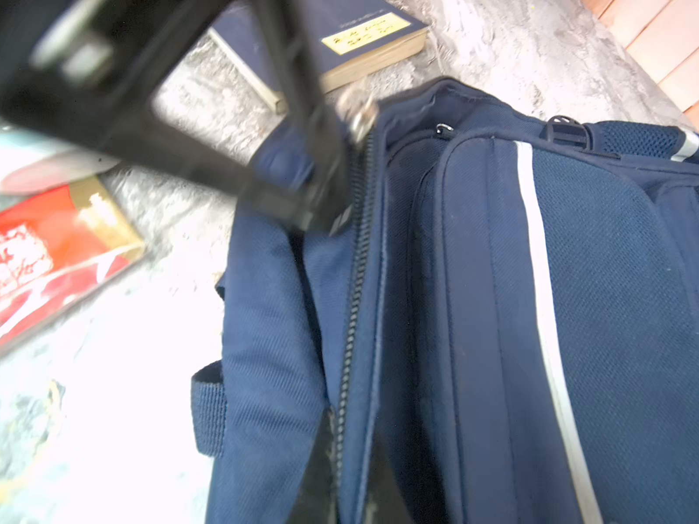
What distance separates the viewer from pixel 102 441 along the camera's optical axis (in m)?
0.144

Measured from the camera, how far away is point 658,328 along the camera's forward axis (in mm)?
137

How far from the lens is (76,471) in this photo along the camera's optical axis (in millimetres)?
138

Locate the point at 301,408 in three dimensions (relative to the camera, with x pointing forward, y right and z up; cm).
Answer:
(10.2, -1.7, -4.7)

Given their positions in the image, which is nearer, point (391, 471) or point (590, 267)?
point (391, 471)

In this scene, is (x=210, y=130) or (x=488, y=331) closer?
(x=488, y=331)

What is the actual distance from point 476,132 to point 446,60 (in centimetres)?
22.0

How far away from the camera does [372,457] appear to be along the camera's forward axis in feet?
0.233

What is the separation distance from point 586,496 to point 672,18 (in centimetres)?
55.8

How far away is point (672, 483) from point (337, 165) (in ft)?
0.532

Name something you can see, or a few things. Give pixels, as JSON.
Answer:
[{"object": "zipper slider", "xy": [355, 114]}, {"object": "zipper track", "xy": [351, 318]}]

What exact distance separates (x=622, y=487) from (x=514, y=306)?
0.220ft

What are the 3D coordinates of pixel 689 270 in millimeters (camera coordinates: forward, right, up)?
(164, 186, -4)

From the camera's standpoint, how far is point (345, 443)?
2.62 inches

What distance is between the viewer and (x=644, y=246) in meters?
0.155

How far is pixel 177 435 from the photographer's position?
0.492ft

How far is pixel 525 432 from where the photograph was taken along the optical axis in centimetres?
10.7

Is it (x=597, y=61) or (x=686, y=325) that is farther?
(x=597, y=61)
